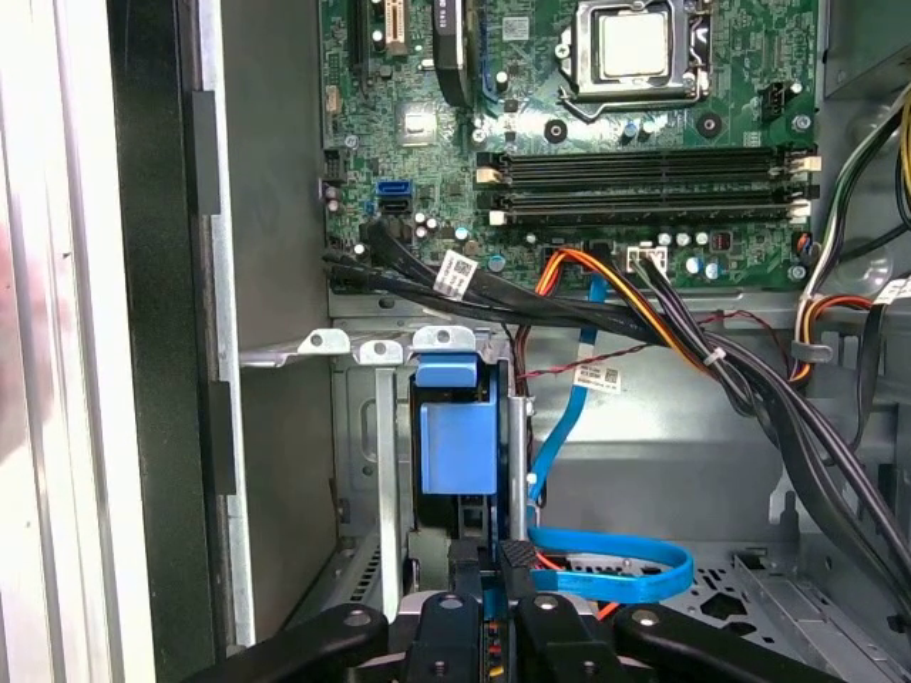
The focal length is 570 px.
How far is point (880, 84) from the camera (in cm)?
26.2
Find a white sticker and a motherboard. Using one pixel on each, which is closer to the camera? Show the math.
White sticker: at (457, 269), depth ≈ 22.5 cm
Motherboard: at (628, 131), depth ≈ 28.0 cm
Comparison: 22.5 < 28.0
Closer: white sticker
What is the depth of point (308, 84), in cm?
27.6
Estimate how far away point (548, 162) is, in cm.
28.2
